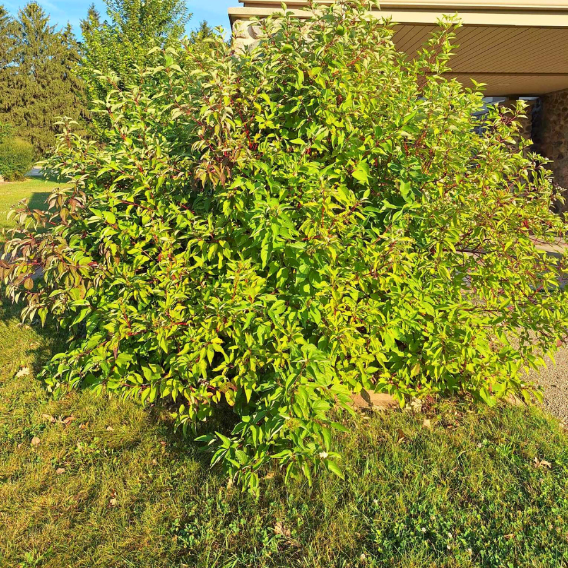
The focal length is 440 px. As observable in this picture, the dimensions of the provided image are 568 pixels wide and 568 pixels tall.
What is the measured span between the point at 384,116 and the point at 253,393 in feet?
5.81

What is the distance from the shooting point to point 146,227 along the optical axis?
2344mm

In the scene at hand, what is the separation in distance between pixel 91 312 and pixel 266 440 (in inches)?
53.3

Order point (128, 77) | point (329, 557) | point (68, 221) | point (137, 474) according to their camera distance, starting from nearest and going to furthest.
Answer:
point (329, 557)
point (137, 474)
point (68, 221)
point (128, 77)

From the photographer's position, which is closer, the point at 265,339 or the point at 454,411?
the point at 265,339

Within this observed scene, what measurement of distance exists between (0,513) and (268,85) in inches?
98.4

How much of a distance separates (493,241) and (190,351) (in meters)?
1.80

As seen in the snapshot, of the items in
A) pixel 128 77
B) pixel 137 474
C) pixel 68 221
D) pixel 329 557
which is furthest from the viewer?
pixel 128 77

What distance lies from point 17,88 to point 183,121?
32.1 metres

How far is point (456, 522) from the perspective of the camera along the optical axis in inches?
73.5

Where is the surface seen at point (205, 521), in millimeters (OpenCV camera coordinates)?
(-344, 1040, 1907)

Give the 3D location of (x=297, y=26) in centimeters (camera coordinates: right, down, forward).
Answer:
(8, -142, 241)

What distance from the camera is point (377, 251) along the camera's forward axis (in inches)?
91.0

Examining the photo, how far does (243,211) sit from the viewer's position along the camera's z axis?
2.23 m

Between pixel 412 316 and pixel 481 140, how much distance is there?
109 cm

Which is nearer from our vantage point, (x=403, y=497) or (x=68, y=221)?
(x=403, y=497)

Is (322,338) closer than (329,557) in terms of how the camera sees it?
No

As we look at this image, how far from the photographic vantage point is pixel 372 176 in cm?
256

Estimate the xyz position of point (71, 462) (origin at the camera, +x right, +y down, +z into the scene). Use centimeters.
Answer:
(-115, 96, 235)

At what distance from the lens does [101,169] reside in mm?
2412

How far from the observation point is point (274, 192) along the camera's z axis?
89.0 inches

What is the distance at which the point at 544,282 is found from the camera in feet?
7.91

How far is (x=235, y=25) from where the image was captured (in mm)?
2496
